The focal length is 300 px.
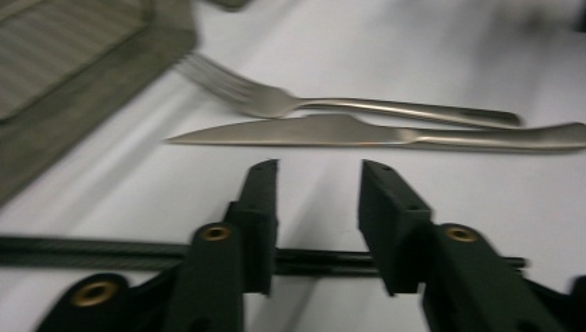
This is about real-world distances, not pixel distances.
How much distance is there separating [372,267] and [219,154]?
89 mm

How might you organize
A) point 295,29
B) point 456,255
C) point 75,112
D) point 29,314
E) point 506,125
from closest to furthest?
point 456,255, point 29,314, point 75,112, point 506,125, point 295,29

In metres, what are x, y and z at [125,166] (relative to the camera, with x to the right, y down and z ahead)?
(-0.081, 0.000, 0.143)

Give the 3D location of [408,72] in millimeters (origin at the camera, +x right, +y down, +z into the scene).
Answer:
(74, -60, 191)

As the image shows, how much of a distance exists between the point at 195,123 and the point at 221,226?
10.2 cm

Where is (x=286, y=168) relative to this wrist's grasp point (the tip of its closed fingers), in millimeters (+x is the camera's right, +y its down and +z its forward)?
(-13, -7, 36)

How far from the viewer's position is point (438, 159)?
0.16 m

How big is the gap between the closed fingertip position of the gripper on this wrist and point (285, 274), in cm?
4.1

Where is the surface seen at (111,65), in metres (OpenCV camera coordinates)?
(-0.085, -0.047, 0.139)

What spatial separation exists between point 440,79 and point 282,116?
106 mm

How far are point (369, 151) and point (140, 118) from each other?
12.2 cm

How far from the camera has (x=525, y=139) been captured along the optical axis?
16.2 cm

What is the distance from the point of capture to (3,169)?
119mm

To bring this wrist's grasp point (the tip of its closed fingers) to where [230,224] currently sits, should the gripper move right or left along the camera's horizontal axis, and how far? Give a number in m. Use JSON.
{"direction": "left", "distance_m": 0.025}

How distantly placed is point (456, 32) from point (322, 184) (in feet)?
0.54

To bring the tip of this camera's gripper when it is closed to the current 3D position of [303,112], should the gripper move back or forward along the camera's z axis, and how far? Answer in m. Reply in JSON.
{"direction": "forward", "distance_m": 0.055}

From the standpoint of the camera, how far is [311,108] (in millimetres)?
170

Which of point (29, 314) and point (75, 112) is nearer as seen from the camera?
point (29, 314)

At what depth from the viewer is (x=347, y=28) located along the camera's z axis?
210 millimetres

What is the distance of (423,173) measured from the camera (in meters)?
0.15

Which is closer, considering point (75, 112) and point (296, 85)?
point (75, 112)

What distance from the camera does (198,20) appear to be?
0.672 feet

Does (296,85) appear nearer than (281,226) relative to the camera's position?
No

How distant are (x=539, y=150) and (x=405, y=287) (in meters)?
0.14

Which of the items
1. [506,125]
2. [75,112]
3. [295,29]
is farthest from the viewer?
[295,29]

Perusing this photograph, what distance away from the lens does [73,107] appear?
5.20 inches

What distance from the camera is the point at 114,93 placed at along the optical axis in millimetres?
147
